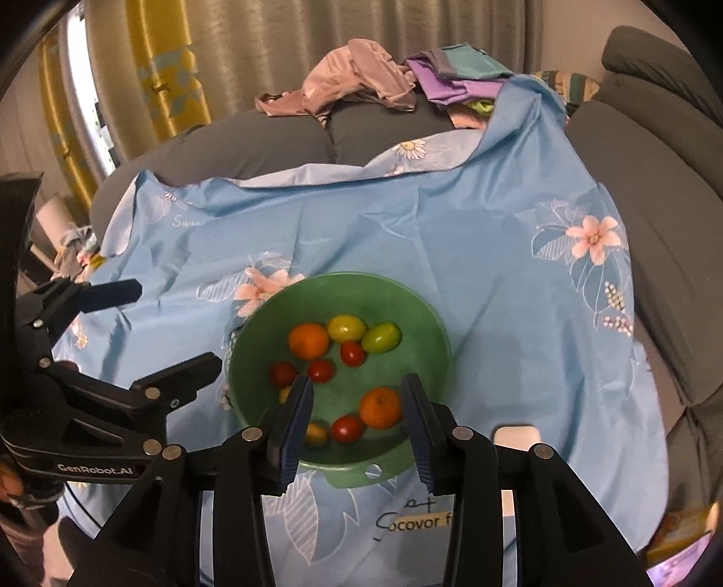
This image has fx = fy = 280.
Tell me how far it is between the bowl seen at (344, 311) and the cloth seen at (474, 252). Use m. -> About 0.249 metres.
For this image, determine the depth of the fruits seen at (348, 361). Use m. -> It's roughly 0.307 metres from the lens.
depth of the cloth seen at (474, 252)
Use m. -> 0.428 metres.
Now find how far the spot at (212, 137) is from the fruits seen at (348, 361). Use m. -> Around 0.620 metres, point to point.
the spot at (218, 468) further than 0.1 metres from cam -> No.
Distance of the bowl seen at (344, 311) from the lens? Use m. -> Depth: 0.331 metres.
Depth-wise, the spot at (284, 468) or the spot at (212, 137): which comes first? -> The spot at (284, 468) is nearer.
